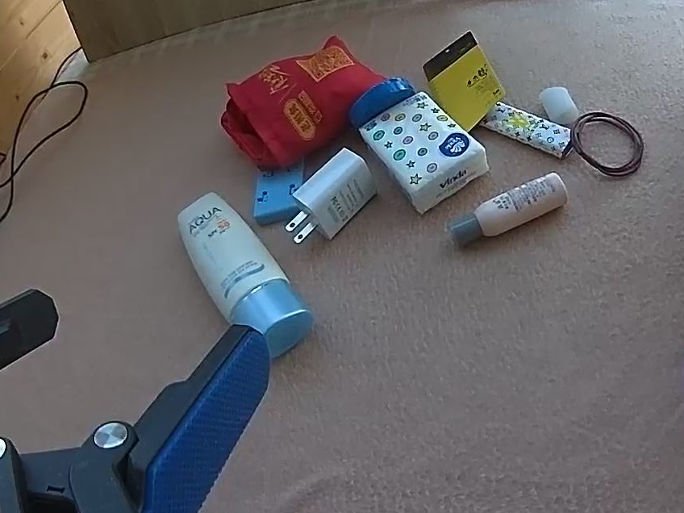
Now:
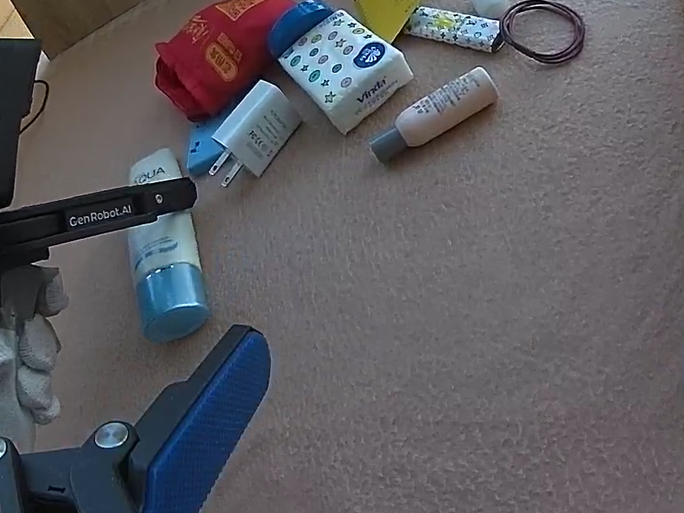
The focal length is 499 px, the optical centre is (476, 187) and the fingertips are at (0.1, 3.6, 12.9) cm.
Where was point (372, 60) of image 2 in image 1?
[457, 151]
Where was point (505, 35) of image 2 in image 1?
[574, 143]
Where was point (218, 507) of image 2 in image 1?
out of view
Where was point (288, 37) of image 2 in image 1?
[371, 110]
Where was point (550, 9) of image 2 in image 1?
[614, 123]
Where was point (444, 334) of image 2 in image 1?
[511, 406]
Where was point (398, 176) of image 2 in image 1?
[473, 261]
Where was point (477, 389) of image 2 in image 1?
[537, 455]
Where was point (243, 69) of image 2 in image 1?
[321, 131]
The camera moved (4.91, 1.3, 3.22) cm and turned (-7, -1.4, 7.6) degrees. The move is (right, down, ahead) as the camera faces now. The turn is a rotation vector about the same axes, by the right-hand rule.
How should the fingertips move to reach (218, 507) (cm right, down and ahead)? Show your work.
Match in image 1: out of view, so can't triangulate
Depth by eye ≈ 18.5 cm
Right of the camera ≈ -12.8 cm
Down from the camera ≈ 15.9 cm
Offset = (right, down, depth) − fingertips = (-12.8, 15.9, 18.5) − (0.1, 3.6, 12.9) = (-12.9, 12.3, 5.6) cm
Is that point where the fingertips would close? no
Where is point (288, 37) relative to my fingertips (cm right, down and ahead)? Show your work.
Match in image 1: (371, 110)
Lens distortion: too large to triangulate
Depth by eye ≈ 29.2 cm
Right of the camera ≈ -12.0 cm
Down from the camera ≈ -9.6 cm
Offset = (right, down, depth) − fingertips = (-12.0, -9.6, 29.2) − (0.1, 3.6, 12.9) = (-12.1, -13.2, 16.3) cm
Is that point where the fingertips would close? no
